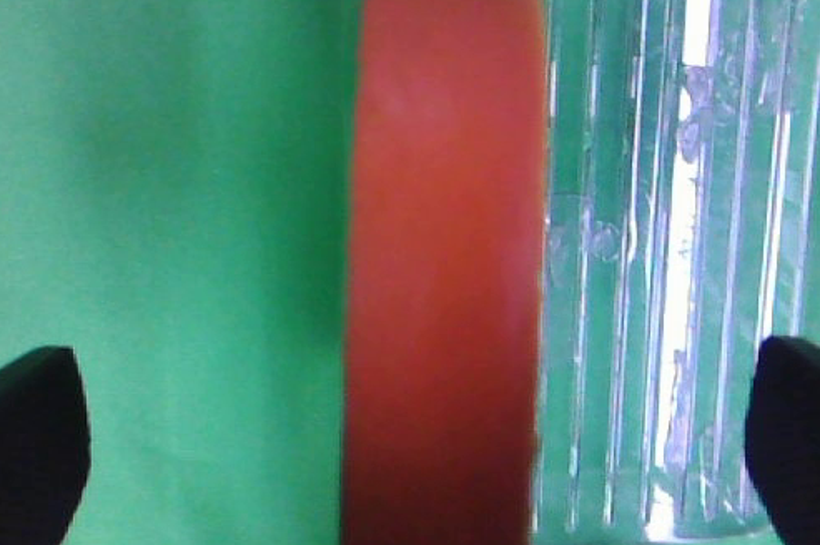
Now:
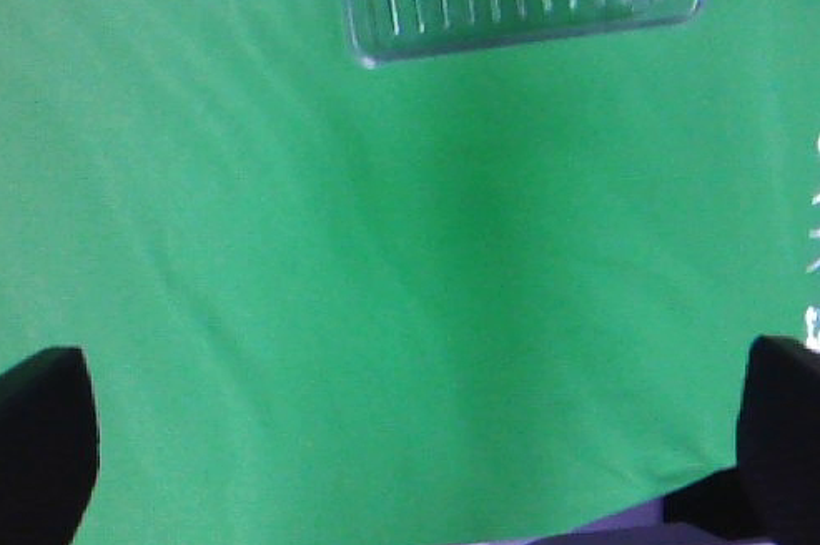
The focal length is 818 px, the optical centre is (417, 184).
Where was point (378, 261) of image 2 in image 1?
out of view
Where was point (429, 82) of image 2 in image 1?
out of view
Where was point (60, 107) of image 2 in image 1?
out of view
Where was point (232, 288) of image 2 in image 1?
out of view
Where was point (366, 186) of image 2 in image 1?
out of view
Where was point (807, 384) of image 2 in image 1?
on the gripper
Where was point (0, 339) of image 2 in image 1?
out of view
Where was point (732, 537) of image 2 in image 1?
out of view
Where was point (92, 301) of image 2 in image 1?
out of view
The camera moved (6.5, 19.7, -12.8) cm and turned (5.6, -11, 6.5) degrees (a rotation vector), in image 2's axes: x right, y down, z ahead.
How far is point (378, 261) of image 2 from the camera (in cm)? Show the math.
Match in image 1: out of view, so can't triangulate
Depth by eye ≈ 35.6 cm
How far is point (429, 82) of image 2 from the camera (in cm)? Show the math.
Match in image 1: out of view, so can't triangulate
Depth by eye ≈ 34.9 cm
